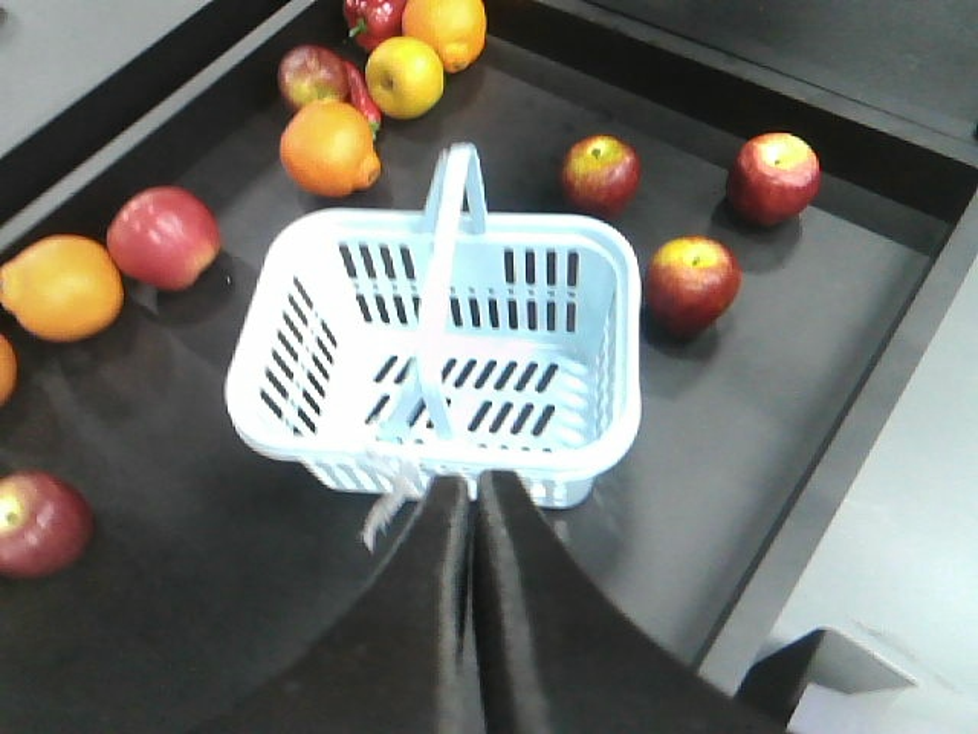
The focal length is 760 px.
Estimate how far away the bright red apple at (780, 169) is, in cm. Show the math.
True size ≈ 8.1 cm
Edges: (738, 212), (806, 144)
Size in pixels = sqrt((806 - 738)^2 + (212 - 144)^2) = 96 px
Distance from the camera = focal length * true size / size in pixels = 760 * 8.1 / 96 = 64.1 cm
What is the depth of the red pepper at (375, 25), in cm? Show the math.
True size ≈ 5.9 cm
Edges: (349, 25), (401, 25)
Size in pixels = 401 - 349 = 52 px
Distance from the camera = focal length * true size / size in pixels = 760 * 5.9 / 52 = 86.2 cm
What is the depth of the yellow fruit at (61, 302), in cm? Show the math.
True size ≈ 9.9 cm
Edges: (61, 234), (61, 340)
Size in pixels = 340 - 234 = 106 px
Distance from the camera = focal length * true size / size in pixels = 760 * 9.9 / 106 = 71.0 cm
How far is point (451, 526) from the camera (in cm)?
9.6
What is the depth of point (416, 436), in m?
0.61
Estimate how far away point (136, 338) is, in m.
0.72
